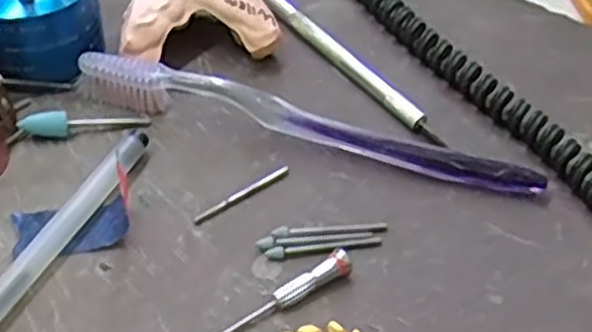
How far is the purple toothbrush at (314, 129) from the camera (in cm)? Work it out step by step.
Edge pixels: (80, 72), (546, 179)
Real size parallel to the image plane ≈ 18.7 cm
Size in the image = √((546 − 80)² + (179 − 72)²) = 478 px
Focal length ≈ 780 px
Depth = focal length × real size / size in the image = 780 × 18.7 / 478 = 30.5 cm
